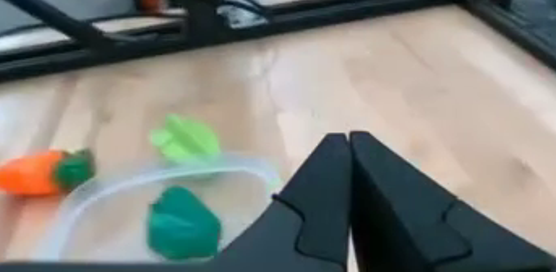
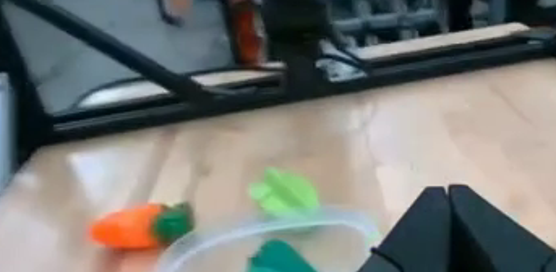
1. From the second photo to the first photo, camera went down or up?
Down.
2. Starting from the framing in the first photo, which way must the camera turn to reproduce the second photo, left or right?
Left.
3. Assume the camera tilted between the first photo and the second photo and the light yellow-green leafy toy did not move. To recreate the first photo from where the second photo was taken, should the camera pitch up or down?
Down.
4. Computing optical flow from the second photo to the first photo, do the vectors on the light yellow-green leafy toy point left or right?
Left.
